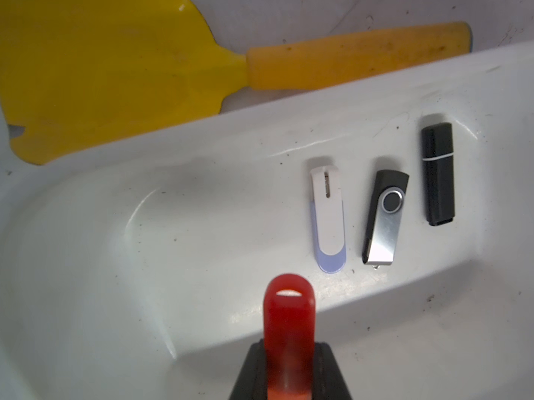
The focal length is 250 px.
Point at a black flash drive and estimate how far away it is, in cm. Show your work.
Position in the image: (436, 136)
Opposite edges: (436, 124), (439, 224)
Size in pixels = √((439 − 436)² + (224 − 124)²) = 100 px
Physical size ≈ 5.6 cm
Depth = focal length × physical size ÷ size in pixels = 250 × 5.6 ÷ 100 = 14.0 cm
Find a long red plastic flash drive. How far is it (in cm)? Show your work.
Position in the image: (288, 306)
Opposite edges: (265, 351), (313, 351)
Size in pixels = 313 − 265 = 48 px
Physical size ≈ 1.5 cm
Depth = focal length × physical size ÷ size in pixels = 250 × 1.5 ÷ 48 = 7.8 cm
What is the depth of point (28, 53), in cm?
10.3
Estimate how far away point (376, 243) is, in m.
0.154
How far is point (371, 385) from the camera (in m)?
0.160
